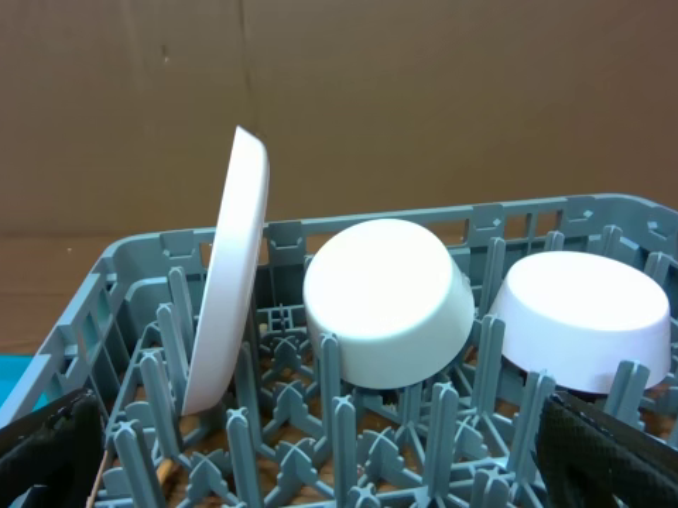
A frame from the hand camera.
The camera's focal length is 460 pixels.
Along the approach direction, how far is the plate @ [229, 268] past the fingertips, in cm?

approximately 11.8cm

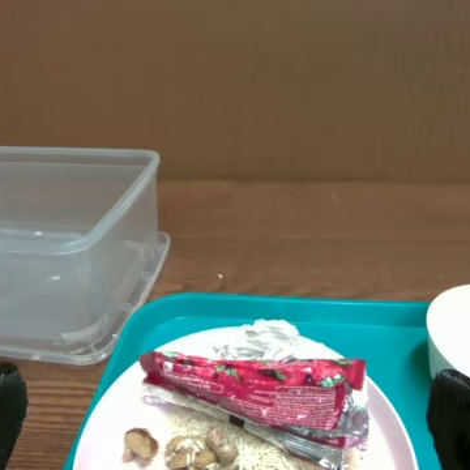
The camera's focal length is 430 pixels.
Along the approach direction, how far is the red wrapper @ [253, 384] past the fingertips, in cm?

approximately 10.9cm

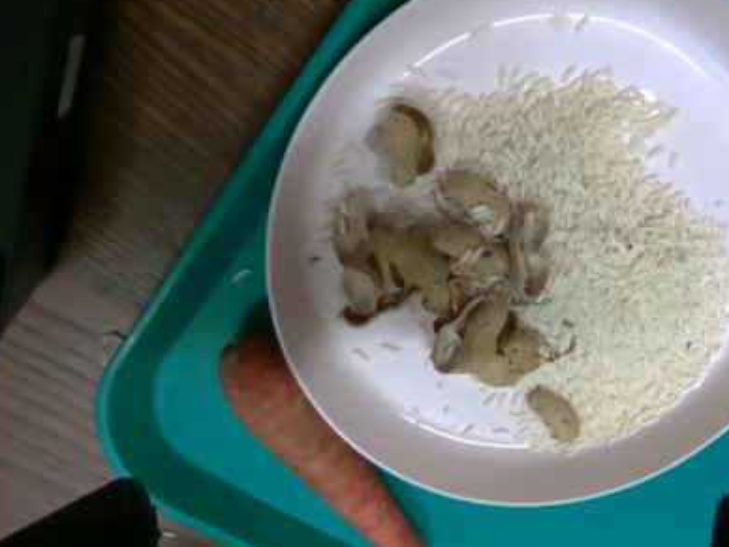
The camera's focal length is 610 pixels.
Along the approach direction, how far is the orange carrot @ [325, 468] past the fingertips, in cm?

approximately 9.3cm

